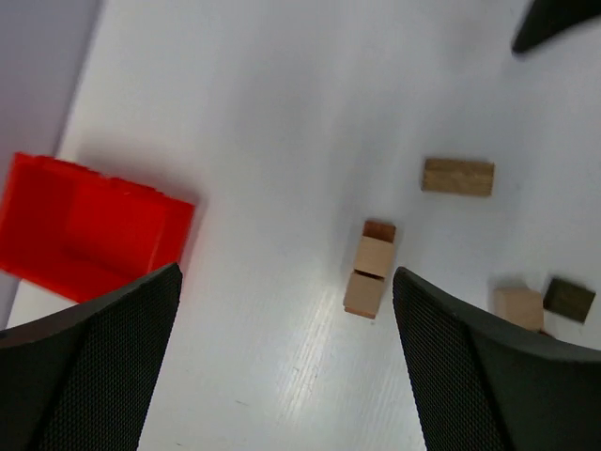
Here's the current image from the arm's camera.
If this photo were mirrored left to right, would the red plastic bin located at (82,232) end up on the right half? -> Yes
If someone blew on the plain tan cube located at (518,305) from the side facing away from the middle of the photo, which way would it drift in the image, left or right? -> Left
